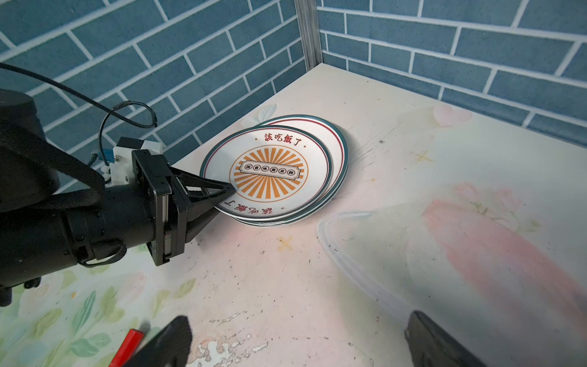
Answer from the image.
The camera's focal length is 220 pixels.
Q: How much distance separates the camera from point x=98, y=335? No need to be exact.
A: approx. 26 centimeters
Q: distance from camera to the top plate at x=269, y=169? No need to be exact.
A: approx. 35 centimeters
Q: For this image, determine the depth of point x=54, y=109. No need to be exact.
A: approx. 35 centimeters
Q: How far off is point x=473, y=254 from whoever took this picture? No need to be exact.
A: approx. 22 centimeters
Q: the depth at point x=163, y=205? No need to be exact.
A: approx. 20 centimeters
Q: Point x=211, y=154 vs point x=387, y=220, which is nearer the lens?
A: point x=387, y=220
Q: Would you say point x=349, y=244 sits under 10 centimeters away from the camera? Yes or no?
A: no
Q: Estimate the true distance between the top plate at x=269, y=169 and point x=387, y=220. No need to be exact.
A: approx. 18 centimeters
